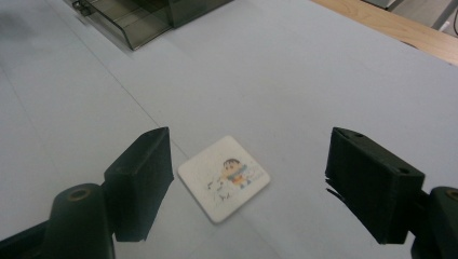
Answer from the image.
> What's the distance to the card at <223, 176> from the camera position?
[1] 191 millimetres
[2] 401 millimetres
1
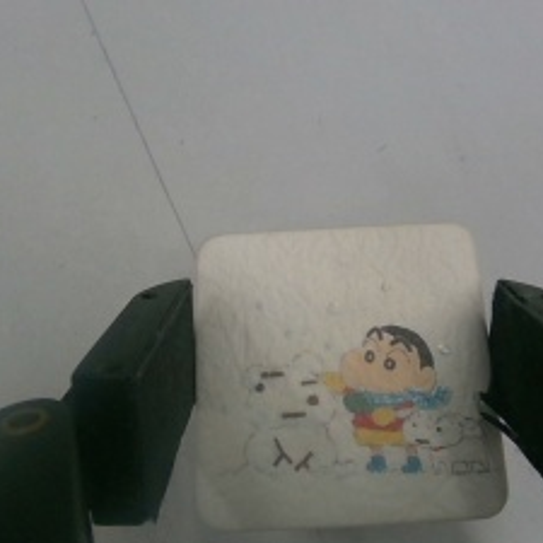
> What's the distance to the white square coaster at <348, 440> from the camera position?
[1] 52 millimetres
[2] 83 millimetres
2
